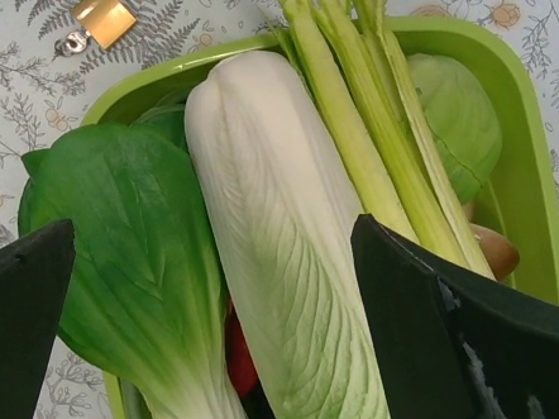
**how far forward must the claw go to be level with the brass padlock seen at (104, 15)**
22.0cm

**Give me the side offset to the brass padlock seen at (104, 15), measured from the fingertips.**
left 7.9cm

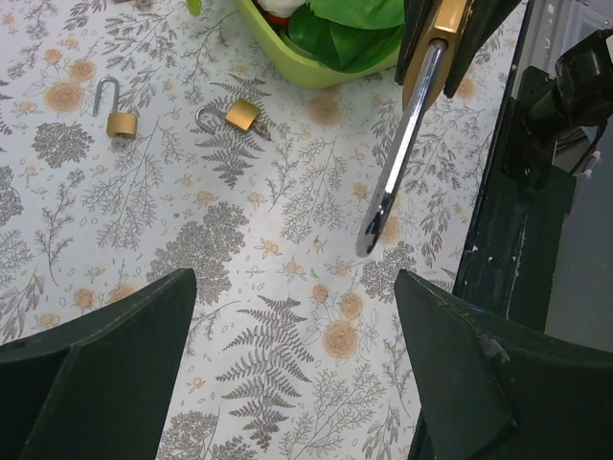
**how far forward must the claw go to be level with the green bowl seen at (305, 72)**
34.1cm

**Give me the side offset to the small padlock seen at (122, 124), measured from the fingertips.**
left 20.3cm

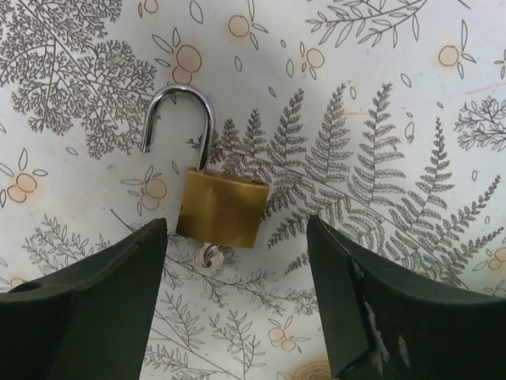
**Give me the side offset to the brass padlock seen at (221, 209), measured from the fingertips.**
left 0.7cm

